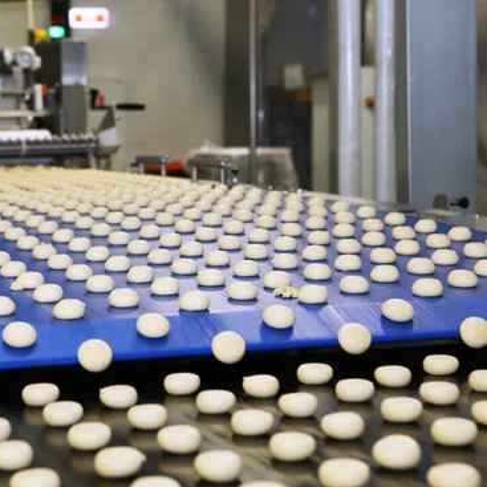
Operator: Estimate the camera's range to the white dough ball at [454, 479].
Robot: 1390 mm
